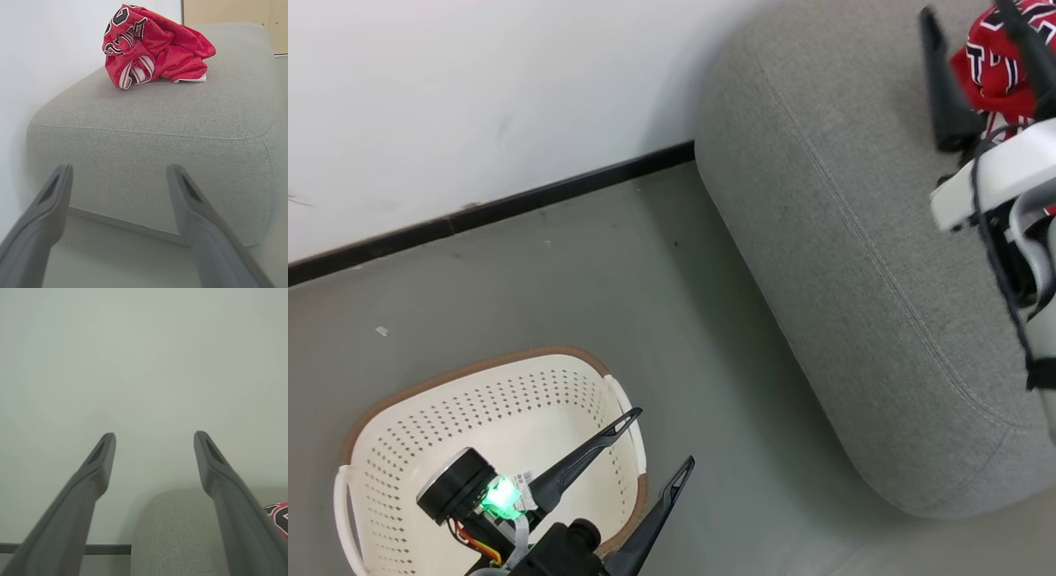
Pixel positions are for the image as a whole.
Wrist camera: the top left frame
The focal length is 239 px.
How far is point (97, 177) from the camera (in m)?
0.474
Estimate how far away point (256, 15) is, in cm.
163.0
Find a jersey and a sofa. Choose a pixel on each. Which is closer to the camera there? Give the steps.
Jersey: at (153, 48), depth ≈ 45.7 cm
Sofa: at (164, 130), depth ≈ 39.4 cm
Compare the depths: 39.4 < 45.7
Answer: sofa
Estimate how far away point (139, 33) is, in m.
0.430
